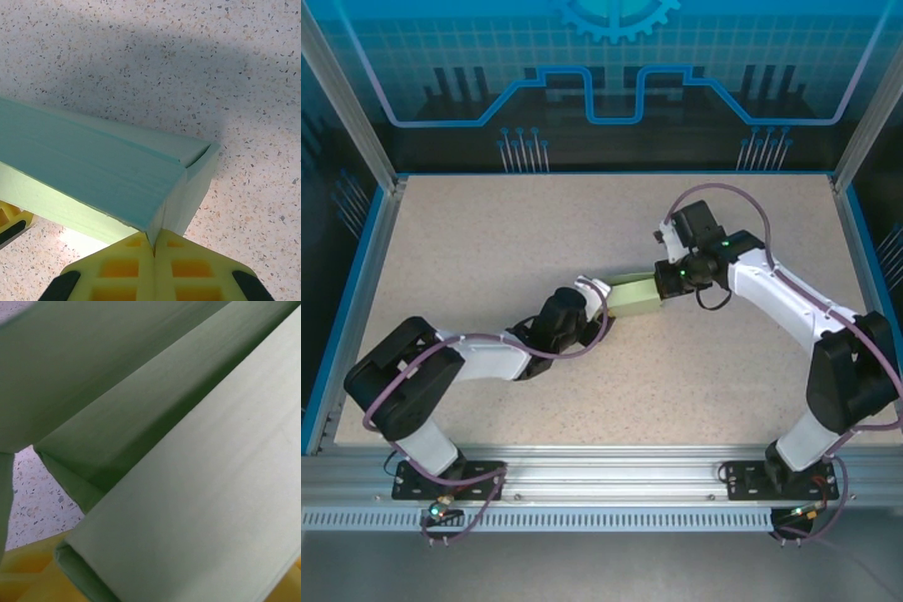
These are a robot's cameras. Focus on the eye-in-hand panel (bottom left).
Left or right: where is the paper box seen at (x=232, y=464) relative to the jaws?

right

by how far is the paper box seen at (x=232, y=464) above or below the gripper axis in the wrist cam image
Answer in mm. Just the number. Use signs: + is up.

44

